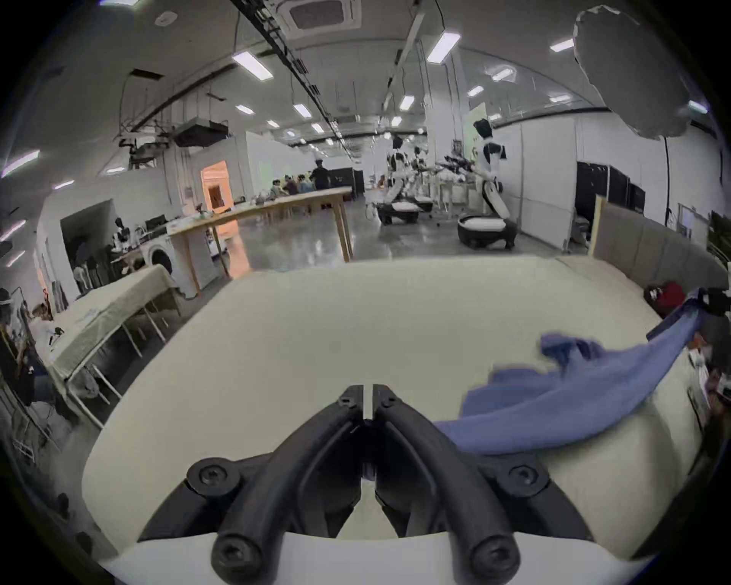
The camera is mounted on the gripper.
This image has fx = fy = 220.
Report the depth value at pixel (302, 202). In feet, please. Answer in JSON.
Answer:
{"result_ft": 4.8}
How much distance separates the camera from pixel (420, 203)? In feet, please. Answer in JSON.
Answer:
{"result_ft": 13.7}
Which is closer to where the photo was taken from, pixel (219, 346) or pixel (437, 110)? Answer in JSON.
Answer:
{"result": "pixel (219, 346)"}
how far is it pixel (501, 180) to pixel (219, 346)
In feet, please. Answer in JSON.
Answer:
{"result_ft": 13.5}
